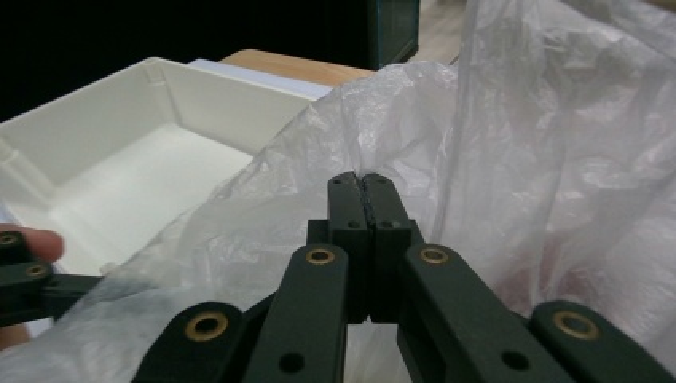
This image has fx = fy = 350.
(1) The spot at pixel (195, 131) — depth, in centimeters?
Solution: 42.8 centimeters.
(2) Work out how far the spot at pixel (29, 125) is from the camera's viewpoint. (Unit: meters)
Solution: 0.334 meters.
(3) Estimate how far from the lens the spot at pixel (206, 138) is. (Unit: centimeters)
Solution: 41.6 centimeters.
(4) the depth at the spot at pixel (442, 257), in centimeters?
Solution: 7.3 centimeters.
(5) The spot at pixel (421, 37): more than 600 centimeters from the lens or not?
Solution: No.
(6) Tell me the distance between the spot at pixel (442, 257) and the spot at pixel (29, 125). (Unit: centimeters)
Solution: 42.1 centimeters.
